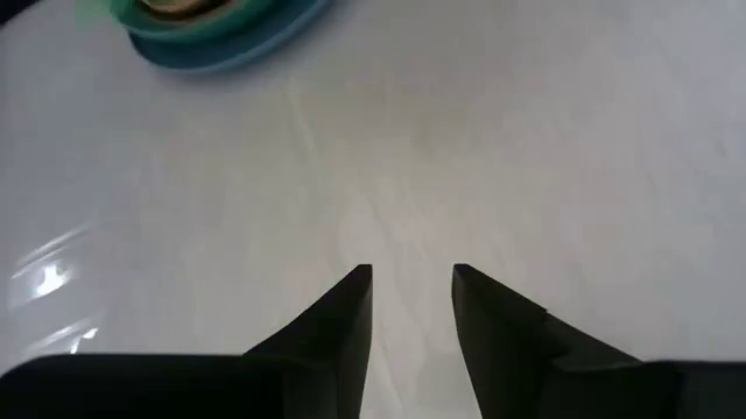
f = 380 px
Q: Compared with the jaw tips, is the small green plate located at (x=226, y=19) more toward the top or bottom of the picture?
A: top
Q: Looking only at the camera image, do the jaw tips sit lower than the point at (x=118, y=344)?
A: no
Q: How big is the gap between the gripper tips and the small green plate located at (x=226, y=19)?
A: ~28.5 cm
